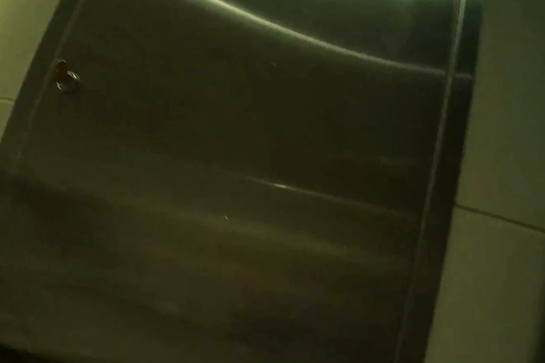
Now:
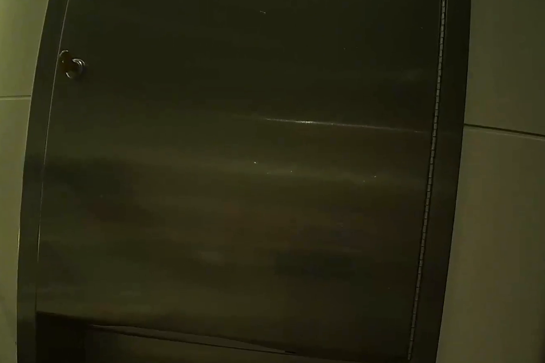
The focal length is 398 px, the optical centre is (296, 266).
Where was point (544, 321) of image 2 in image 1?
out of view
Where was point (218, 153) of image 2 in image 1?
[201, 196]
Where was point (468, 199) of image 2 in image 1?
[448, 280]
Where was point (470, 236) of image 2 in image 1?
[447, 318]
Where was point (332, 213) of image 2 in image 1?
[311, 276]
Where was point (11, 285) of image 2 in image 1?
out of view
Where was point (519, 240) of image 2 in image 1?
[494, 327]
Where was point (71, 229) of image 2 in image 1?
[25, 251]
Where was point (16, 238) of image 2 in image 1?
out of view
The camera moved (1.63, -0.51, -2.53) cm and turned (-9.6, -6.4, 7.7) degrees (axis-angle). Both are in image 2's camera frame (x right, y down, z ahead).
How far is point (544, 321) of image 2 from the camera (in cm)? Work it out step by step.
In image 1: out of view, so can't triangulate
Depth by eye ≈ 39.7 cm
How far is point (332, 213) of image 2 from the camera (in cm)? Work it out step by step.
In image 1: (311, 276)
Lens distortion: small
Corrected for the turn = (311, 276) rotated by (9.6, 6.4, -7.7) degrees = (353, 204)
Parallax in x = 353 - 332 = 21 px
Pixels from centre = 353 - 296 = 57 px
Depth = (focal length × move right - pixels from centre × move ahead) / parallax = (398 × 1.63 - 57 × (-2.53)) / 21 = (648.74 - (-144.21)) / 21 = 792.95 / 21 = 37.8 cm
